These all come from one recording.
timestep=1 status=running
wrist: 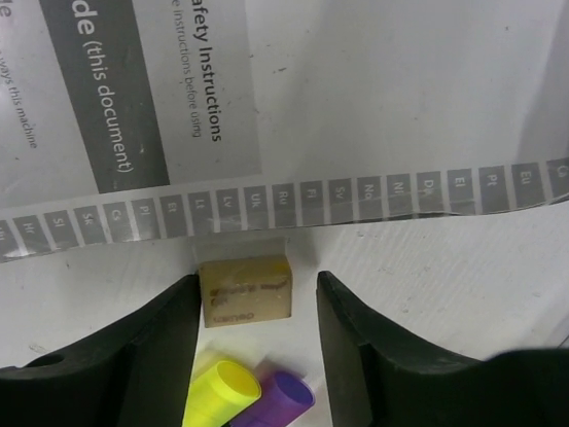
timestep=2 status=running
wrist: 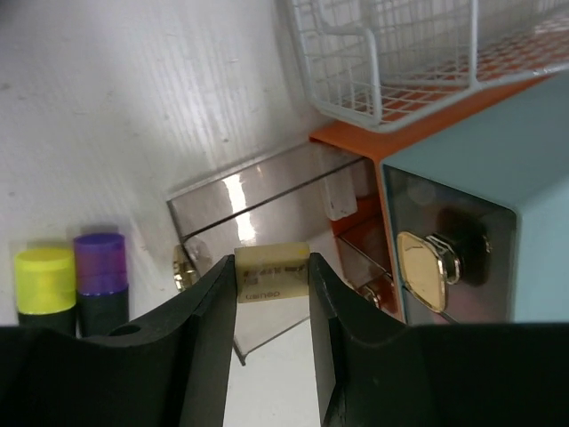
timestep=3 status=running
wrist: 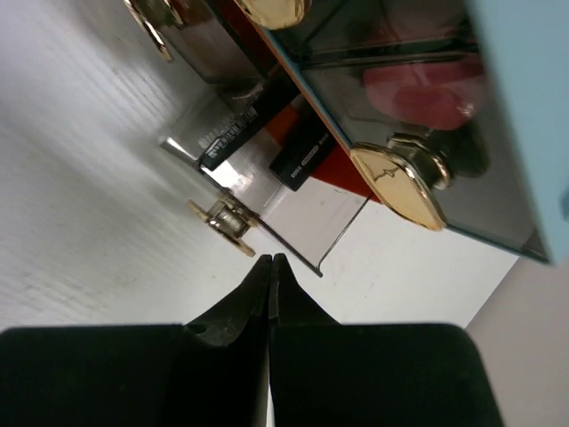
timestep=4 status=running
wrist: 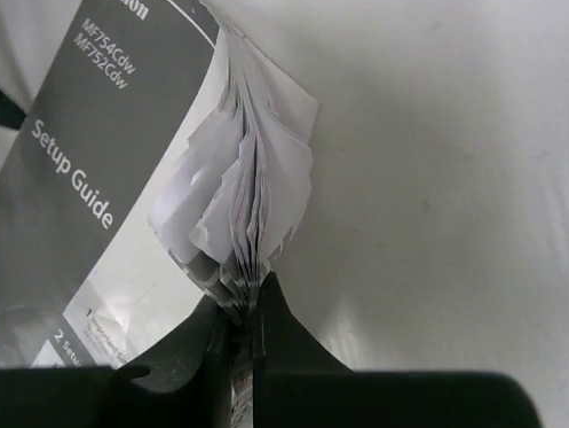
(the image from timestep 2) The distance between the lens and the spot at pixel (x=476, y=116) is 17.7 centimetres.
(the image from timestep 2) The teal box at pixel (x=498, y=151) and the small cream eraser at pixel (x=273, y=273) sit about 10.4 centimetres from each other.
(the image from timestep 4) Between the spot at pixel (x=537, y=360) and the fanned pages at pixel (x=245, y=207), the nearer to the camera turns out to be the fanned pages at pixel (x=245, y=207).
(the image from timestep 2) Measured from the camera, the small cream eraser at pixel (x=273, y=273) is 13.8 centimetres away.
